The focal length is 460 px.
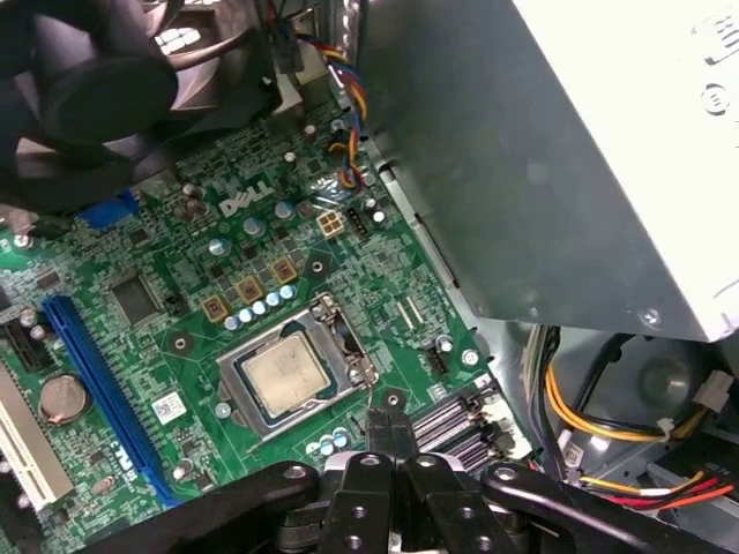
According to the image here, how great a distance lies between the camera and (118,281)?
22.0cm

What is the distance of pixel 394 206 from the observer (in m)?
0.23

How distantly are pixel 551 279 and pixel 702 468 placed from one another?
146mm

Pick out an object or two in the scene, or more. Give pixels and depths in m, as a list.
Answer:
- black-framed socket (237, 369): 0.219 m
- cpu (283, 376): 0.219 m

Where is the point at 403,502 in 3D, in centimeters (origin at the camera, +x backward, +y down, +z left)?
(-11.1, 5.3, -0.9)

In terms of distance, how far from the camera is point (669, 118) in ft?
0.30

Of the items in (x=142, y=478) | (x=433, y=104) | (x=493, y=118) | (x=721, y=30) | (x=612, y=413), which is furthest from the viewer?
(x=612, y=413)

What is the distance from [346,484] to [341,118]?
0.18 meters

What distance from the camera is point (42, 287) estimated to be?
0.714 feet

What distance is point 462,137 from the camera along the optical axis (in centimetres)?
14.5

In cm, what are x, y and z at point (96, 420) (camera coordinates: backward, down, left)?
(-21.8, 6.5, 13.1)

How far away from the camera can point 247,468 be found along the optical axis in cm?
22.2

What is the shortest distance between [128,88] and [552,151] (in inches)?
4.42

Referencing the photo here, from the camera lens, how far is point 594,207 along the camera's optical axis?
0.10m

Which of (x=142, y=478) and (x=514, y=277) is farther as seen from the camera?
(x=142, y=478)

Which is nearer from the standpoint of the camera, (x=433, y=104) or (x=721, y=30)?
(x=721, y=30)

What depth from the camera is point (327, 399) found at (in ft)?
0.73

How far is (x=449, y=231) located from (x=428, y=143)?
0.05m
